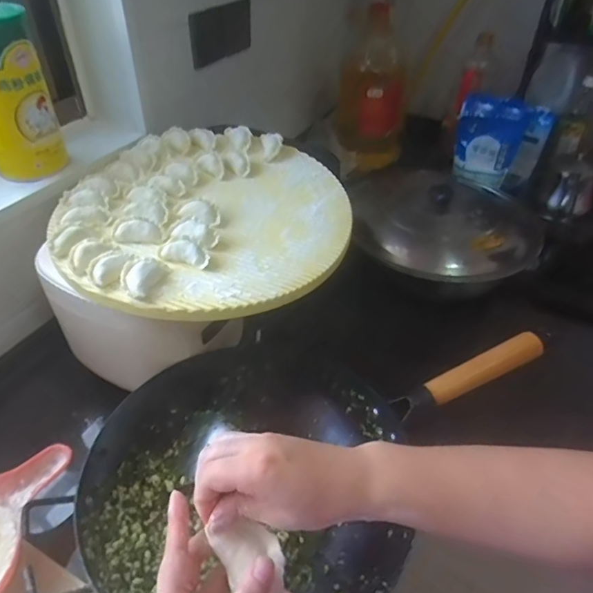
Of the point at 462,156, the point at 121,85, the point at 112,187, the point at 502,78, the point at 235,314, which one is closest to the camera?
the point at 235,314

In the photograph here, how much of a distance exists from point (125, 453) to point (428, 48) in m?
1.101

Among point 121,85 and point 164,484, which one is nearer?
point 164,484

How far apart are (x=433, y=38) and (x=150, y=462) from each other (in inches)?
42.90

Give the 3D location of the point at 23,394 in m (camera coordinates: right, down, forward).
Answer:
(-0.487, 0.175, 0.854)

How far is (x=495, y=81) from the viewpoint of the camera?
3.683ft

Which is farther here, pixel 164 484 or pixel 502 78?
pixel 502 78

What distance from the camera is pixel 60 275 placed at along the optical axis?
56.9 cm

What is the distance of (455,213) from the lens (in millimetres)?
803

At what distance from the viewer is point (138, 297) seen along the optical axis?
0.518 metres

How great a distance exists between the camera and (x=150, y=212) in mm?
624

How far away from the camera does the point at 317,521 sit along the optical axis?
307 millimetres

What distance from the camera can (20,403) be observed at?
85.3cm

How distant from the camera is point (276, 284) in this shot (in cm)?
56.3

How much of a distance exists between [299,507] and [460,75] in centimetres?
113.6

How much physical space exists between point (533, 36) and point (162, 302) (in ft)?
3.427

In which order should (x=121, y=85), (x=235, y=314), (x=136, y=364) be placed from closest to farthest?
(x=235, y=314), (x=136, y=364), (x=121, y=85)

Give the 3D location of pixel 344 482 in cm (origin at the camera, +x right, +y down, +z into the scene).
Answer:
(3.0, 12.0, 31.4)

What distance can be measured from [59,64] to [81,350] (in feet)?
1.536

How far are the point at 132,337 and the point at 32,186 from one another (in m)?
0.275

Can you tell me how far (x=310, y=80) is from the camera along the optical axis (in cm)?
122.6

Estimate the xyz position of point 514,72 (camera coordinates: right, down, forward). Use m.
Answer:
(0.500, -0.515, 1.126)

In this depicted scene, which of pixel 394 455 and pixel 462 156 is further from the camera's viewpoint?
pixel 462 156
